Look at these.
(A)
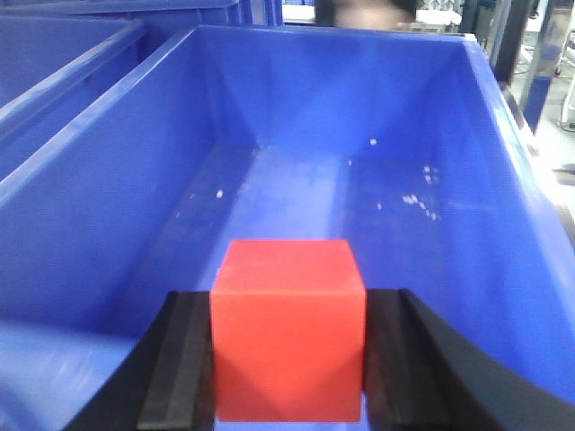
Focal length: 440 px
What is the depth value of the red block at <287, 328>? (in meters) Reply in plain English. About 0.098 m.
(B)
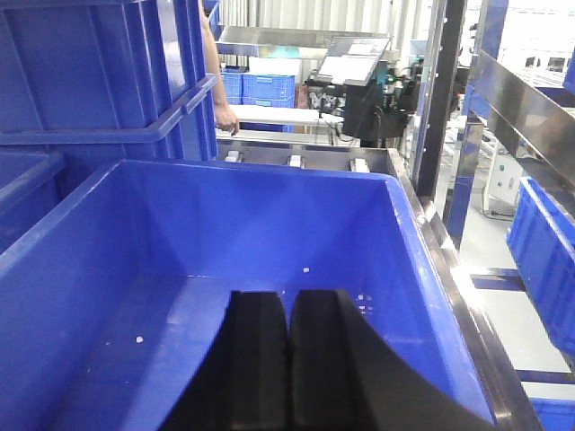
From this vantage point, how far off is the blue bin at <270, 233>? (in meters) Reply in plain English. Somewhere near 0.580 m.
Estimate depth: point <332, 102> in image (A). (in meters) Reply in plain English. The camera is 0.590 m from point <332, 102> in image (A).
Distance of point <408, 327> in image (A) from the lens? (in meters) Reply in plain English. I'd say 0.093 m.
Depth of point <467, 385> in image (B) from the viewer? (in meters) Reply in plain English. About 0.263 m.
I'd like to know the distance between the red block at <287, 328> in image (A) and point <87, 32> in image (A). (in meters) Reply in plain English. I get 0.593 m.
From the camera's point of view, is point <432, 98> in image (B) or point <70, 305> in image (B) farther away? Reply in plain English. Point <432, 98> in image (B) is more distant.
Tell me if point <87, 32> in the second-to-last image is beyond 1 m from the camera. No
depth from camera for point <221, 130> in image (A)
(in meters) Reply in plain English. It's roughly 0.647 m from the lens.
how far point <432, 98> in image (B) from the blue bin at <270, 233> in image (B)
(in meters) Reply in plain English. Estimated: 0.465 m.
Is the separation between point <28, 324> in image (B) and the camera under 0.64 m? Yes
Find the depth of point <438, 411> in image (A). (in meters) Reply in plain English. Looks like 0.071 m.
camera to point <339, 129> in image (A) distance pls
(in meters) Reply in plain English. Estimated at 0.609 m.
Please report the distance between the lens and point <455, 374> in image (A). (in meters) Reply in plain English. Around 0.073 m.
